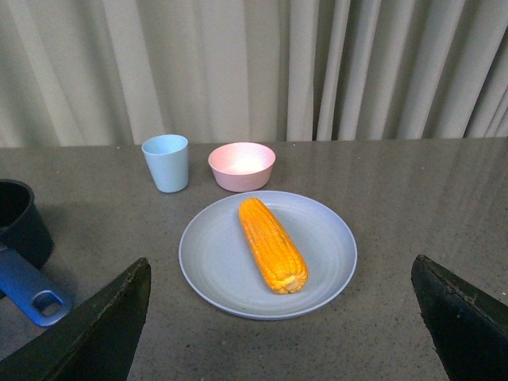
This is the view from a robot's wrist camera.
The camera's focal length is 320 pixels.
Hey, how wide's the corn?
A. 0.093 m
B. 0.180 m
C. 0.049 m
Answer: C.
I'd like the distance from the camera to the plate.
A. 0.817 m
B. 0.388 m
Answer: B.
